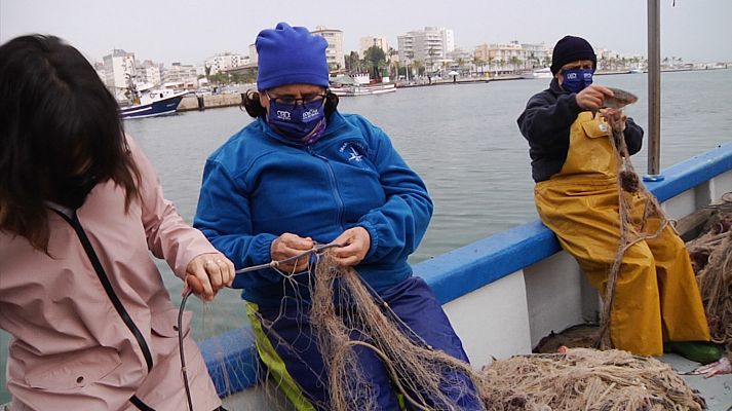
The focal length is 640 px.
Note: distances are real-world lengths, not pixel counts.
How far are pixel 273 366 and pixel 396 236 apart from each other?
1.83 feet

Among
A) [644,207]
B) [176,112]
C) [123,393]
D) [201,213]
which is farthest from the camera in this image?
[176,112]

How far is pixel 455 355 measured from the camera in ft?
6.47

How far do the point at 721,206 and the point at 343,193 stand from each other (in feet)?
9.89

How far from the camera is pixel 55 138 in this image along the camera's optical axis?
126cm

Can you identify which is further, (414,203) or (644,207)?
(644,207)

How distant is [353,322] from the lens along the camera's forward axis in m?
1.97

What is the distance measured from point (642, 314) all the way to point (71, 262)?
234cm

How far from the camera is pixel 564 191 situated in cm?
308

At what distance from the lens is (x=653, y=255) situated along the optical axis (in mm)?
2920

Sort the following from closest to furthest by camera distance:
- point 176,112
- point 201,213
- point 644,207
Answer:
1. point 201,213
2. point 644,207
3. point 176,112

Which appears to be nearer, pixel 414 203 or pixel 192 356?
pixel 192 356

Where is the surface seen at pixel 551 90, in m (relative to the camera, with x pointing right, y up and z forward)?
(0.95, 0.59, 3.30)

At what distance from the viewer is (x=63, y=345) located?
1.41 metres

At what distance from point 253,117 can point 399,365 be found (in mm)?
960

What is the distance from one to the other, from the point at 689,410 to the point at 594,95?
1332 mm

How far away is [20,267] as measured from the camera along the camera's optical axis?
1.40 metres

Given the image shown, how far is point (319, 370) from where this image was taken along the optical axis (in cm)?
193

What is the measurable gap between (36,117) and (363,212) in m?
1.03

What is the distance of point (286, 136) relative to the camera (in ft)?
6.75

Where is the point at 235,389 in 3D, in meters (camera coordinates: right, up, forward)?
(-0.41, -0.58, 2.03)

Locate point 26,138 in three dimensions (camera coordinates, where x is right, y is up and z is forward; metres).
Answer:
(-0.66, 0.13, 1.26)

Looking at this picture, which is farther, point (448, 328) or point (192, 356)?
point (448, 328)
